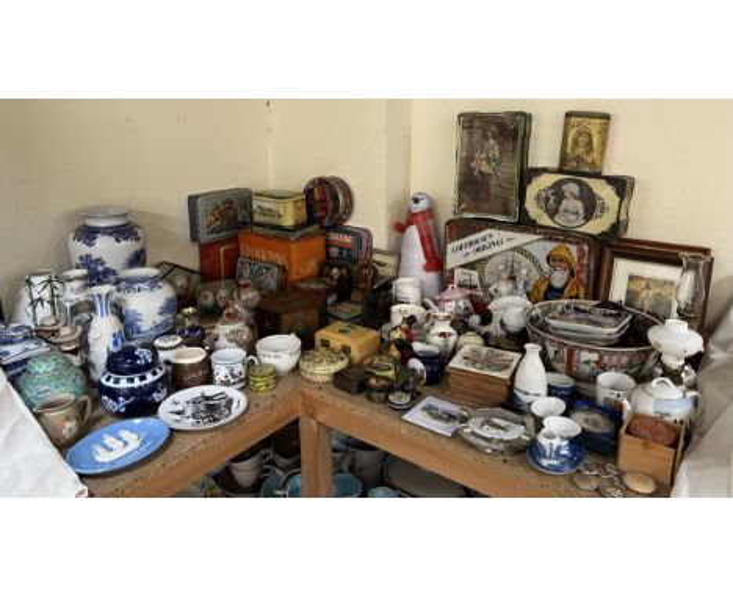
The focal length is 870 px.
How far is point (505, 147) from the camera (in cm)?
198.2
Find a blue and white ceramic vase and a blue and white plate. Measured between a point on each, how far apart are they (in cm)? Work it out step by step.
Blue and white ceramic vase: pixel (102, 331), depth ≈ 173.6 cm
Blue and white plate: pixel (116, 446), depth ≈ 160.1 cm
Offset across the image ≈ 21.9 cm
Depth offset = 173.6 − 160.1 = 13.5 cm
Straight-line distance = √(offset across the image² + depth offset²) = √(21.9² + 13.5²) = 25.7 cm
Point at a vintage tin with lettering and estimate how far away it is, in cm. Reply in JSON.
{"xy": [578, 202], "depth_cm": 190.3}
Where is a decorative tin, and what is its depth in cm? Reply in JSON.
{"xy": [520, 259], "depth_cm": 201.2}
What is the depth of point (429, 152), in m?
2.166
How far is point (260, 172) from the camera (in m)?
2.338
